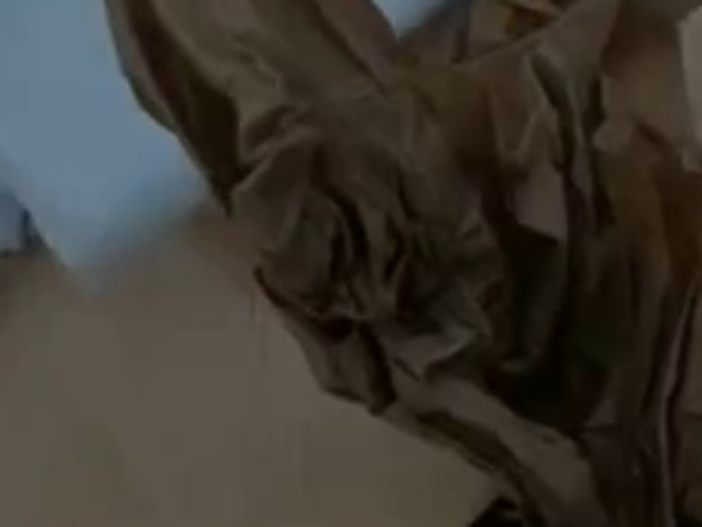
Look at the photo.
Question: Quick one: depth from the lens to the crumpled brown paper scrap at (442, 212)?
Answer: 8.6 cm.

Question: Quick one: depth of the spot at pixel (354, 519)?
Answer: 13.4 cm.

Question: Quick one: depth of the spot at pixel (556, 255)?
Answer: 8.6 cm.

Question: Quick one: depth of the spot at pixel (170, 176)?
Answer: 11.6 cm.

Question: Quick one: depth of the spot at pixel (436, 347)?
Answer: 8.6 cm.

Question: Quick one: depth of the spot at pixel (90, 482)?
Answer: 14.4 cm.

